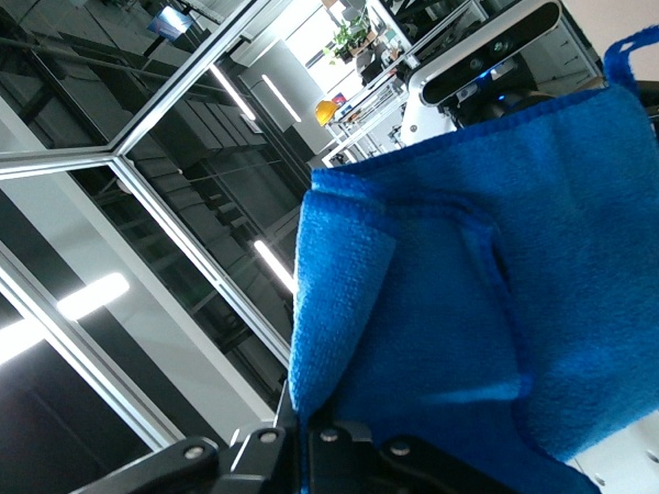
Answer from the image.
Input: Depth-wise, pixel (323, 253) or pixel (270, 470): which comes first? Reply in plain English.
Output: That's pixel (270, 470).
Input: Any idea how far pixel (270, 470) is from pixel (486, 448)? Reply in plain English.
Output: Around 80 mm.
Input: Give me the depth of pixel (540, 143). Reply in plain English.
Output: 153 mm or so.
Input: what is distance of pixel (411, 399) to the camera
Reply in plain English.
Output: Approximately 142 mm.
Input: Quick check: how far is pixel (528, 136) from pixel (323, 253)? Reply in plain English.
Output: About 87 mm.
